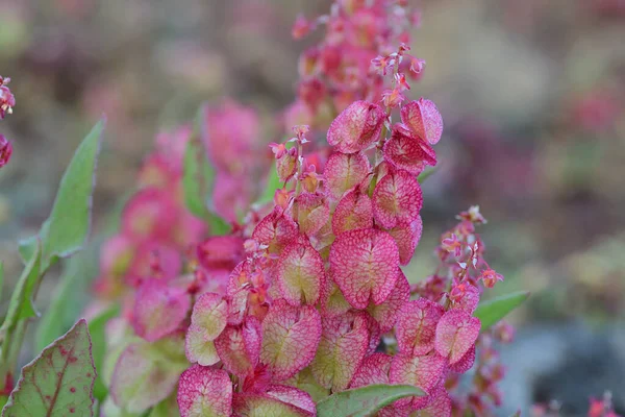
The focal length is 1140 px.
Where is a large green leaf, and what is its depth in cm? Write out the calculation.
Position in the image: (70, 205)
Opposite edges: (45, 270), (103, 120)
Apparent span = sqrt((103 - 45)**2 + (270 - 120)**2) = 161 px
True span ~ 3.3 cm
Distance from the camera = focal length * true span / apparent span = 1140 * 3.3 / 161 = 23.4 cm
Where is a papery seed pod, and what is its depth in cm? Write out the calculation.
Position in the image: (289, 339)
Opposite edges: (277, 381), (298, 307)
Apparent span = sqrt((298 - 277)**2 + (381 - 307)**2) = 77 px
True span ~ 1.3 cm
Distance from the camera = focal length * true span / apparent span = 1140 * 1.3 / 77 = 19.2 cm
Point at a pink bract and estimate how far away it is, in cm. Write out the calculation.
Position in the image: (365, 266)
Opposite edges: (361, 229), (367, 304)
Apparent span = sqrt((367 - 361)**2 + (304 - 229)**2) = 75 px
True span ~ 1.3 cm
Distance from the camera = focal length * true span / apparent span = 1140 * 1.3 / 75 = 19.8 cm
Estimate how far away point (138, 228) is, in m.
0.331
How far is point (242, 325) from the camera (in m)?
0.189
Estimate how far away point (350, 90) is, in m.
0.260
